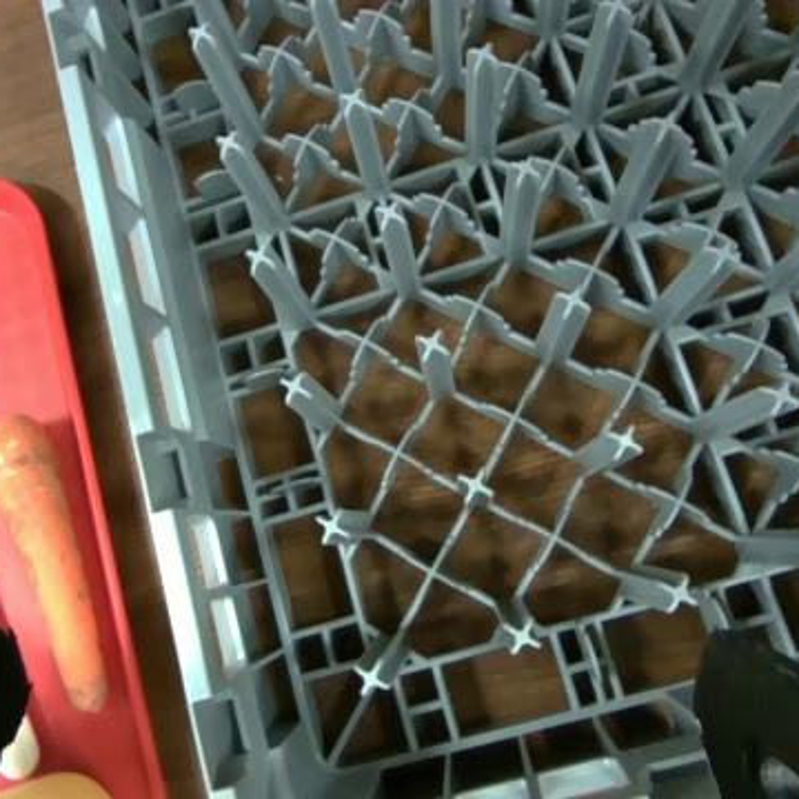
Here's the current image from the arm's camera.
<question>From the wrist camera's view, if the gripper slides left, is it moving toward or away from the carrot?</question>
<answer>toward</answer>
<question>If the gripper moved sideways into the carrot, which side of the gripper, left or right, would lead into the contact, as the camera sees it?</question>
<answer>left</answer>
